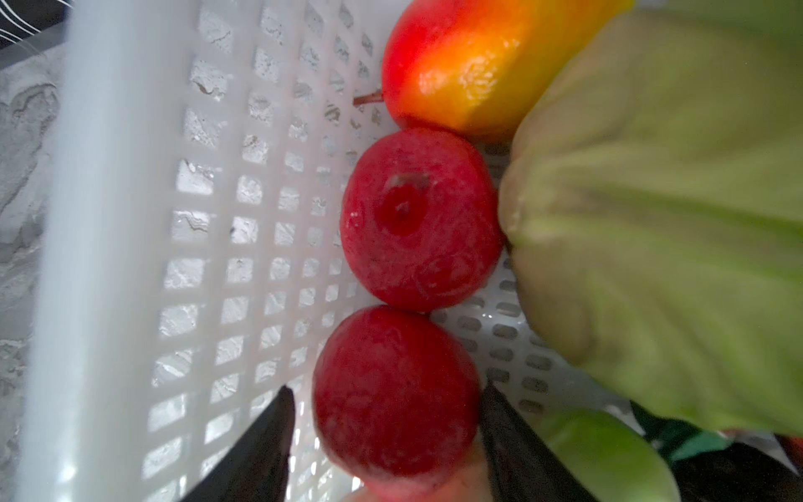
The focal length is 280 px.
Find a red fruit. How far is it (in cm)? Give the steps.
Pixel: (422, 237)
Edge pixels: (406, 130), (433, 309)
Span in pixels = sqrt((433 - 406)^2 + (309 - 130)^2) = 181 px
Actual span: about 5.5 cm
Distance = focal length * actual span / span in pixels = 280 * 5.5 / 181 = 8.5 cm
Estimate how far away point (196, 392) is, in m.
0.079
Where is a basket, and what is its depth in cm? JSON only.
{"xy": [199, 290], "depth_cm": 7.5}
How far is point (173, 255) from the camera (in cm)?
6.8
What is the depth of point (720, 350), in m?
0.045
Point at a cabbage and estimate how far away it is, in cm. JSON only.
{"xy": [650, 195], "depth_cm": 4.5}
